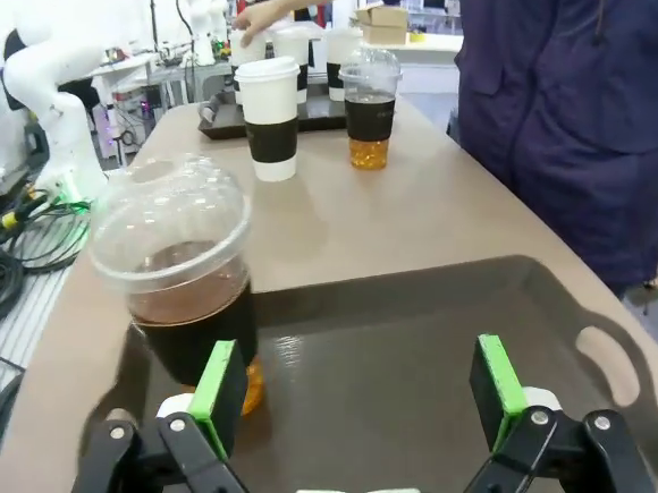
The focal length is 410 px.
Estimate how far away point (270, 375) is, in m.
0.301
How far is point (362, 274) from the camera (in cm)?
41.1
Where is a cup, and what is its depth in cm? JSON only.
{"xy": [268, 82], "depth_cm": 49.3}
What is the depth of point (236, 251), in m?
0.191
